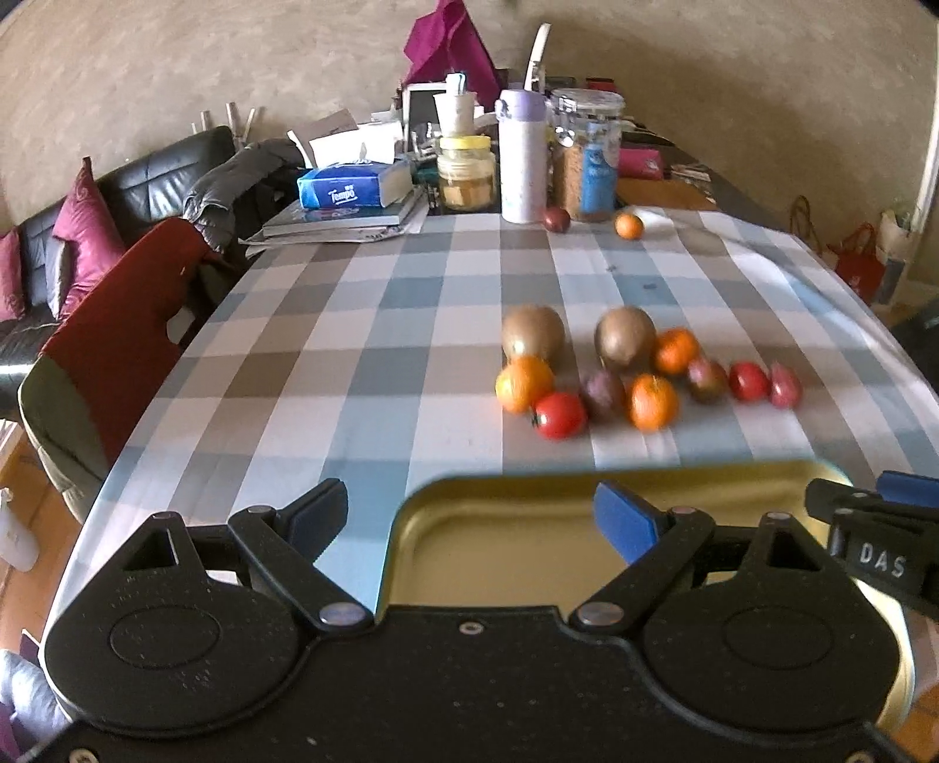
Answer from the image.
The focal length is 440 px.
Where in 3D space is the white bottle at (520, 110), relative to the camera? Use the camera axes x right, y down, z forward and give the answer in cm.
6.0, -34.8, 47.9
